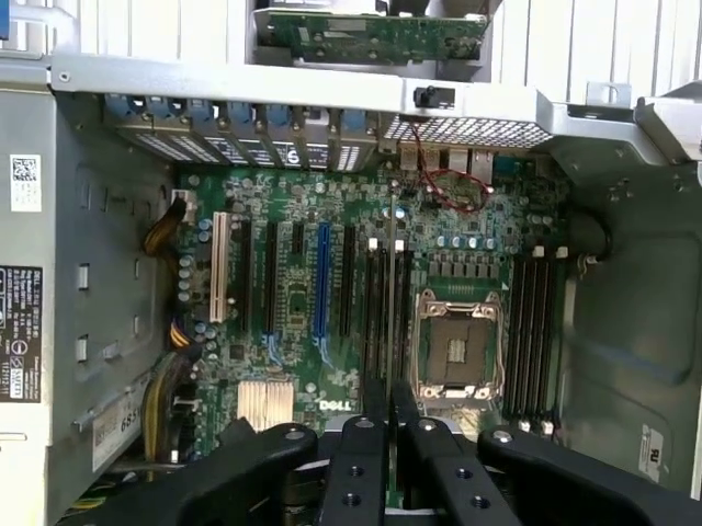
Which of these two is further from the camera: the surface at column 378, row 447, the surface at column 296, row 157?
The surface at column 296, row 157.
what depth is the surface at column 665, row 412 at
26.3 centimeters.
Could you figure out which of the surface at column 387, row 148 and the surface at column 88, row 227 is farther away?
The surface at column 387, row 148.
